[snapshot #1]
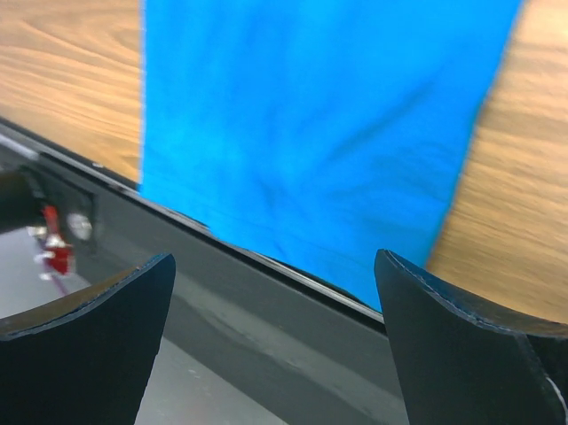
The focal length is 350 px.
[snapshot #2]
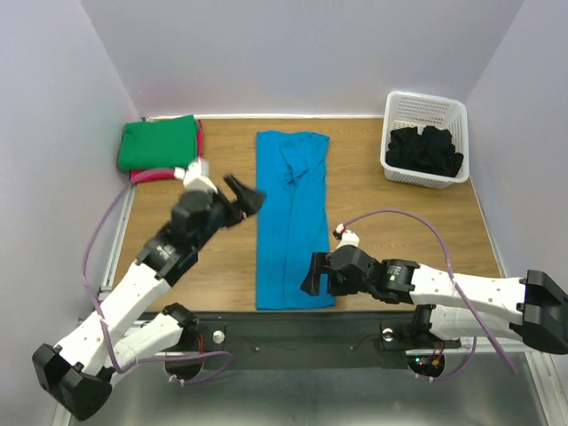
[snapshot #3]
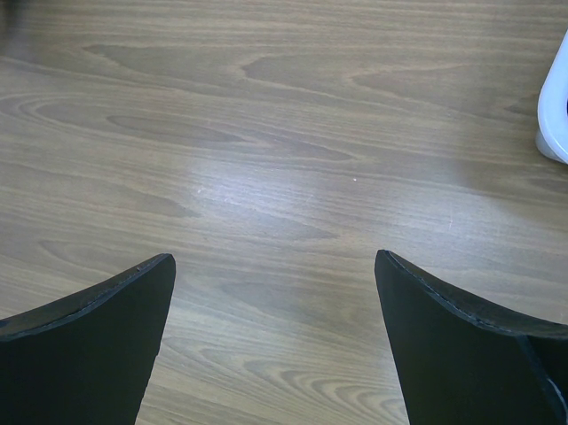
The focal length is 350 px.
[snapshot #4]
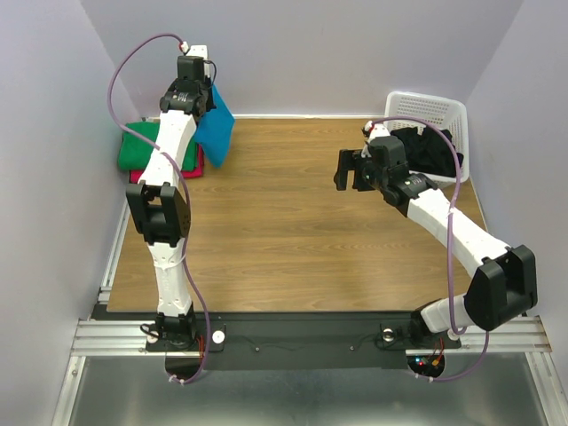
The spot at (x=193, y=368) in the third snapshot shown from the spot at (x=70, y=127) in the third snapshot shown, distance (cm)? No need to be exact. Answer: 29
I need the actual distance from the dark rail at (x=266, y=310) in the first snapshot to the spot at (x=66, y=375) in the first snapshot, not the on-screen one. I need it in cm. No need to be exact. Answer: 18
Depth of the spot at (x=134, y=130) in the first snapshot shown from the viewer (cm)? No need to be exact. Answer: 27
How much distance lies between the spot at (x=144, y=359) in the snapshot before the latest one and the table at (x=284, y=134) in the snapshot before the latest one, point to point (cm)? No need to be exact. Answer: 25
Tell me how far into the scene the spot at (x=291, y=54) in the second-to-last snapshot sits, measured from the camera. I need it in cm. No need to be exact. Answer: 33
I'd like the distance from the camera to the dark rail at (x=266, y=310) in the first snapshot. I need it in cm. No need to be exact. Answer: 25
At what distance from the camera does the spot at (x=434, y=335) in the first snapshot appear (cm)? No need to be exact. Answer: 9
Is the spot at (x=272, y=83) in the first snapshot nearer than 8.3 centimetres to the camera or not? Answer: no
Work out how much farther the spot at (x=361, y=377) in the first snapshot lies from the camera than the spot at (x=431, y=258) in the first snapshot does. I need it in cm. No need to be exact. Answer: 4
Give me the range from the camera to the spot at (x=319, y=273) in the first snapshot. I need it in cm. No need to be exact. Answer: 21
